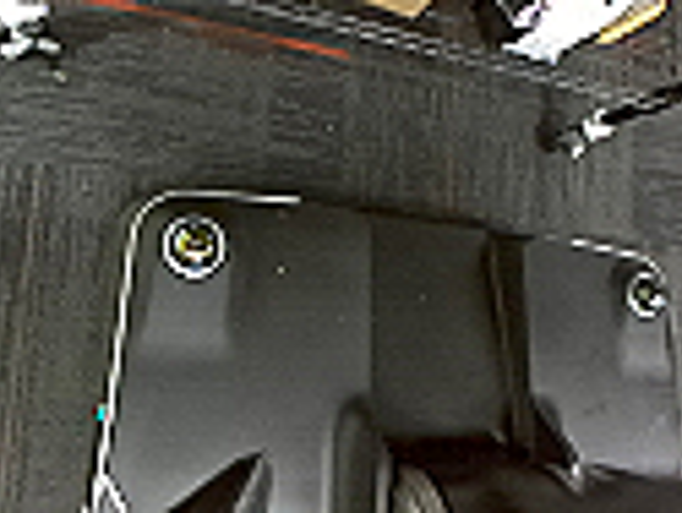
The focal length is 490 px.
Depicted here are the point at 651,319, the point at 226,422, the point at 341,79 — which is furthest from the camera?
the point at 341,79

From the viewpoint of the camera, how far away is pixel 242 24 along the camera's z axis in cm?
72.6

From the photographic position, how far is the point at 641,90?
1.006 m

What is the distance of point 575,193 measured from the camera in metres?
0.929

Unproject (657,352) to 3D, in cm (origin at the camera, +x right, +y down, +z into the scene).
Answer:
(38.1, 11.5, 59.1)

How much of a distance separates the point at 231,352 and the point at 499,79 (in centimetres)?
72.9

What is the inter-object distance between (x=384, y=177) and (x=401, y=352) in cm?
36.7

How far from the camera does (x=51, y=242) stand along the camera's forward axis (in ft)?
1.990

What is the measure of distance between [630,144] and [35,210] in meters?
1.039

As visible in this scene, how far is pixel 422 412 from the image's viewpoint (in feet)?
1.611

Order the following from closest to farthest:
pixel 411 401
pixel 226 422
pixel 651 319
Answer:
pixel 226 422 < pixel 411 401 < pixel 651 319

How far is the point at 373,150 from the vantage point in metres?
0.790

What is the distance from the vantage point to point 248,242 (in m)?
0.441

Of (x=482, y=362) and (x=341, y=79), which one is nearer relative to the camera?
(x=482, y=362)

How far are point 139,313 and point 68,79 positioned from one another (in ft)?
1.346

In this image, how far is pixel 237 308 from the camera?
42.4 cm

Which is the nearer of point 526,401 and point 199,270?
point 199,270

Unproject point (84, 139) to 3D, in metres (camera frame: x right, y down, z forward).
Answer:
(-0.333, -0.153, 0.632)

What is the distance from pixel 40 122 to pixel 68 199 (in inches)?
3.99

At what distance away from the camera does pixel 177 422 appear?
38.6 centimetres

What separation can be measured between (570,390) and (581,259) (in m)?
0.155

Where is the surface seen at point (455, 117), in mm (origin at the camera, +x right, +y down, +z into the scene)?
(197, -239, 850)

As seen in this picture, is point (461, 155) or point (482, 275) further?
point (461, 155)
